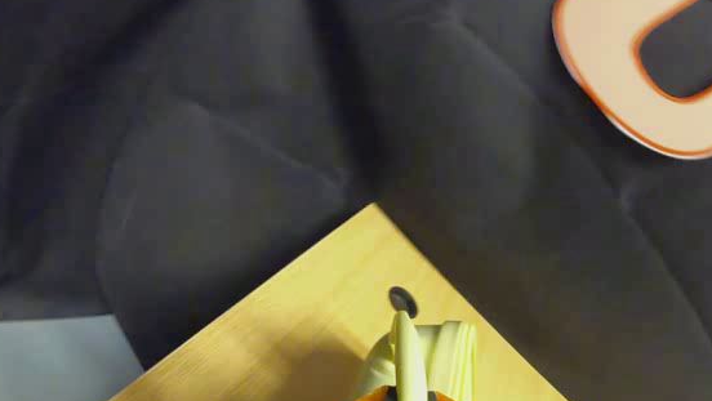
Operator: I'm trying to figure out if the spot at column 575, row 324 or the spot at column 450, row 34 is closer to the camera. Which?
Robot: The spot at column 450, row 34 sits closer.
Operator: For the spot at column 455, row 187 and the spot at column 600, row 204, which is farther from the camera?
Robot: The spot at column 455, row 187, it's more distant.
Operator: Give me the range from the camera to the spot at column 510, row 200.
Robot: Estimated at 55.1 centimeters.
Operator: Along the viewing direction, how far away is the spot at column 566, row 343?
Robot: The spot at column 566, row 343 sits about 59.7 centimeters away.
